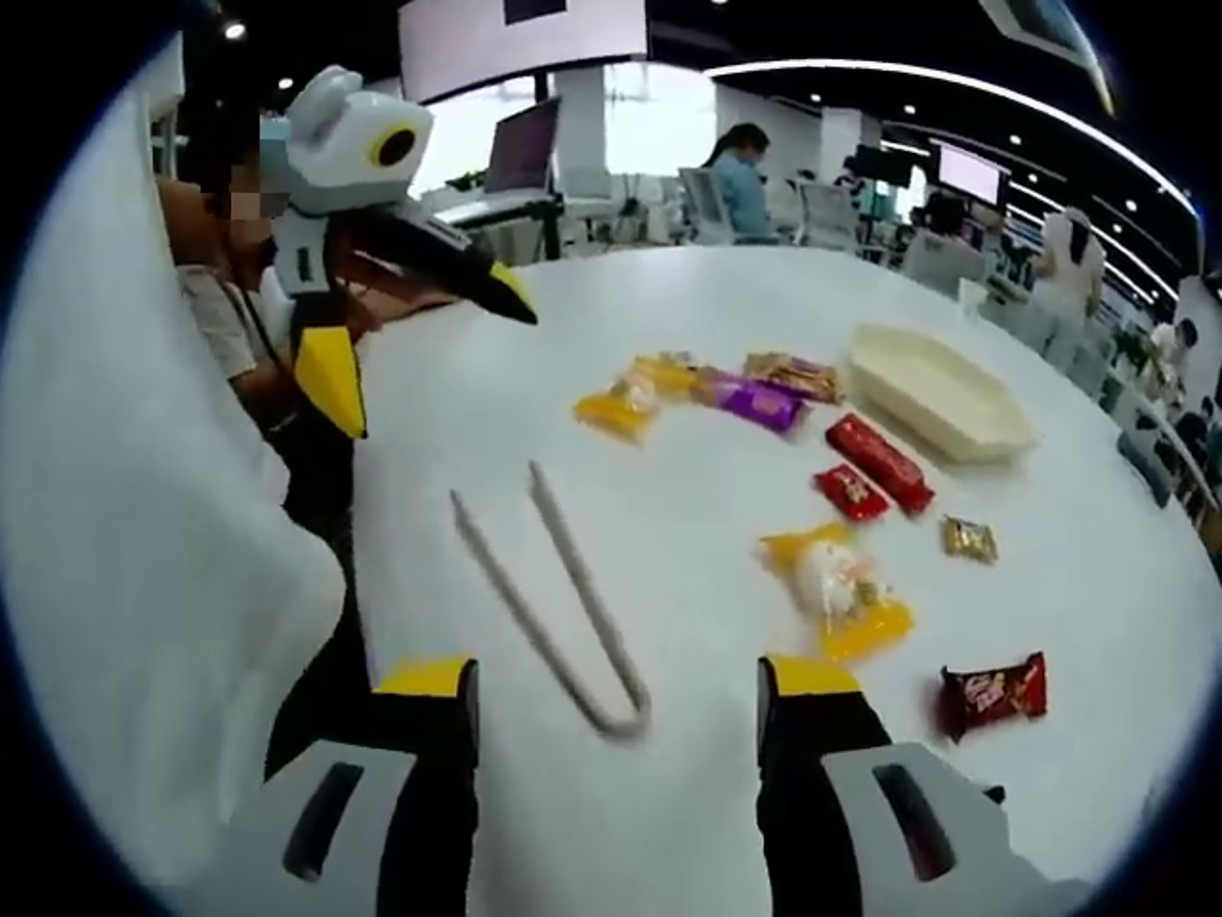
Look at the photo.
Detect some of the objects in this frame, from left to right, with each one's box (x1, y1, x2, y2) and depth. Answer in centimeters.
computer monitor: [485, 97, 559, 193], 66.1 cm
yellow snack package: [573, 371, 659, 443], 25.1 cm
yellow snack package: [630, 353, 699, 401], 27.5 cm
white office chair: [680, 168, 735, 245], 173.1 cm
purple candy bar: [705, 376, 808, 434], 24.9 cm
yellow snack package: [762, 523, 913, 663], 14.2 cm
white office chair: [794, 181, 859, 252], 185.1 cm
red snack package: [811, 464, 888, 522], 20.0 cm
red snack package: [827, 413, 936, 516], 20.7 cm

